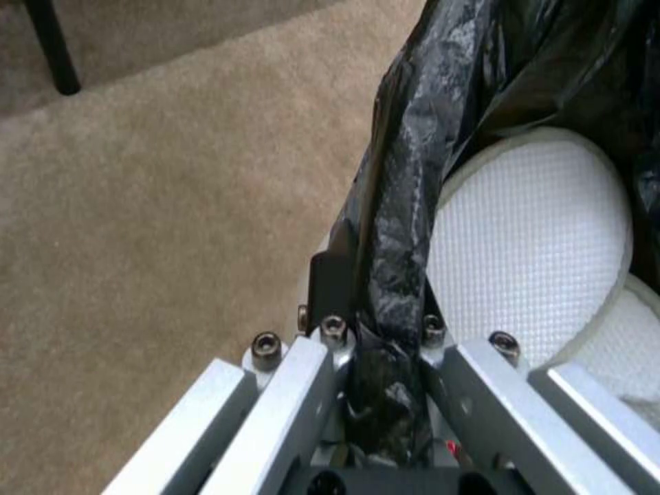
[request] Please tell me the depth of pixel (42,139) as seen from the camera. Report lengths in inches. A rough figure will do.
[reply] 16
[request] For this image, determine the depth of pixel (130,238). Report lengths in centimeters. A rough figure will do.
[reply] 41
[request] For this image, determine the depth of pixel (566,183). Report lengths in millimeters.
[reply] 190
